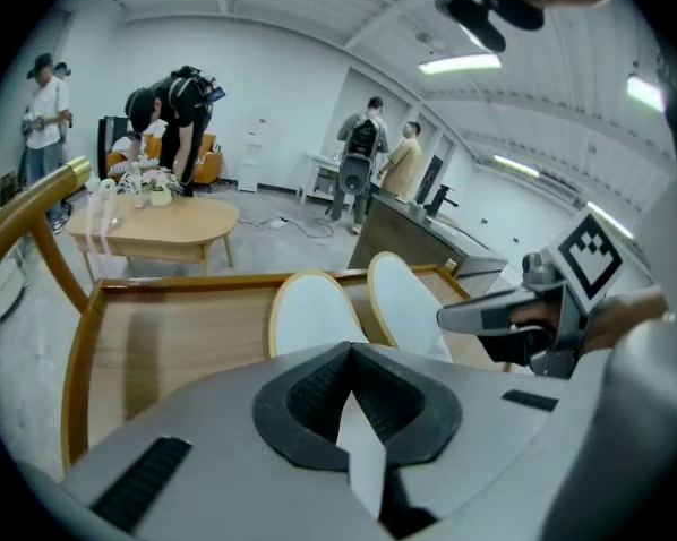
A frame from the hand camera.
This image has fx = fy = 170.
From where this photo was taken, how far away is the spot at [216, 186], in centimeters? 218
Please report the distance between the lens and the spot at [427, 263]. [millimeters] 489
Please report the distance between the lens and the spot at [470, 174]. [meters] 3.94
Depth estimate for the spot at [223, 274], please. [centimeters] 104
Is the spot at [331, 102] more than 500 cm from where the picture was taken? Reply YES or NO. NO.
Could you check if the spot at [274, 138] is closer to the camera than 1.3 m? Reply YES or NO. NO.
